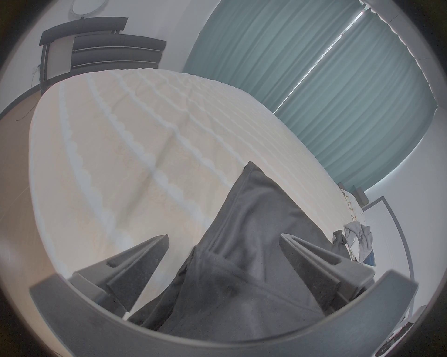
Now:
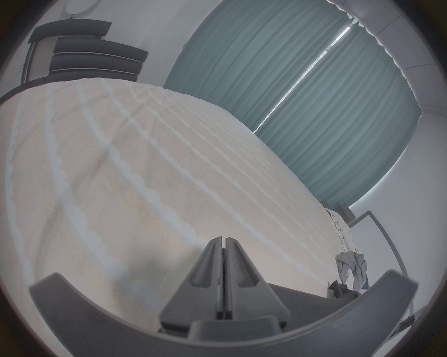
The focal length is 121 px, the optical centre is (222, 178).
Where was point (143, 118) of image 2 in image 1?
[196, 99]
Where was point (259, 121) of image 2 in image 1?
[278, 103]
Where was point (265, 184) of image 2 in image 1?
[282, 150]
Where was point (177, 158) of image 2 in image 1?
[225, 124]
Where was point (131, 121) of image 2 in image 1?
[191, 100]
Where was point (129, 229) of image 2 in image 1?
[212, 149]
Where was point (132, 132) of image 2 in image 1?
[195, 107]
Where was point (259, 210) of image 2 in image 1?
[277, 162]
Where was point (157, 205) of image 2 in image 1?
[222, 143]
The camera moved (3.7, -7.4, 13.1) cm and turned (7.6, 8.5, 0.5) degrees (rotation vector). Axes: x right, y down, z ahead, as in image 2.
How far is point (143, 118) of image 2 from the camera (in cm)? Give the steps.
In image 1: (196, 99)
Lens distortion: too large to triangulate
Depth ≈ 21.6 cm
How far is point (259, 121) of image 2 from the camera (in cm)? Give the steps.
In image 1: (278, 103)
Lens distortion: too large to triangulate
Depth ≈ 132.7 cm
